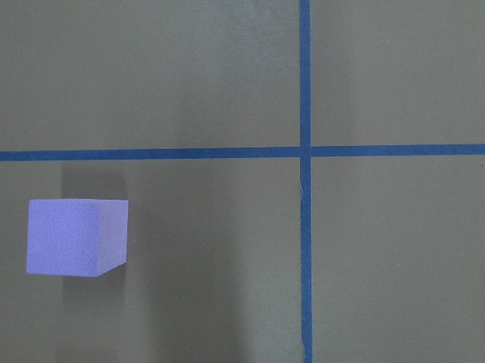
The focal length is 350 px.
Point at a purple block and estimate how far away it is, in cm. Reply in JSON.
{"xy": [76, 236], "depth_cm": 28.4}
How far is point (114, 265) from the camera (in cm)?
31.5
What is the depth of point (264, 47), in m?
0.338
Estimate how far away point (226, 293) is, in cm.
33.8
